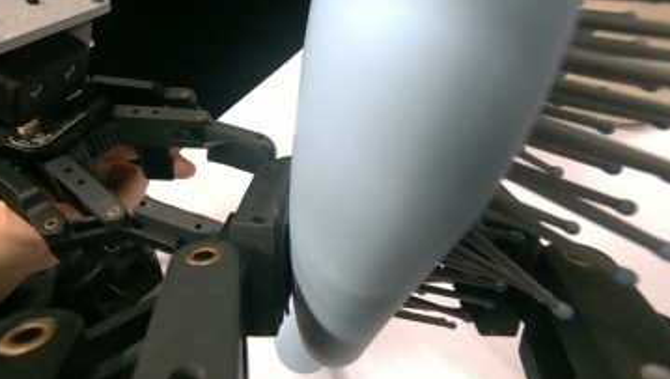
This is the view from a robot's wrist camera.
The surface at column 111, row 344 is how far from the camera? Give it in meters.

approx. 0.063 m

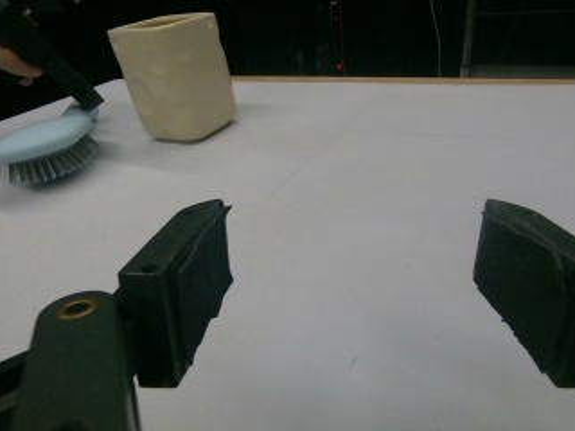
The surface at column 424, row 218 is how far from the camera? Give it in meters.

approx. 0.231 m

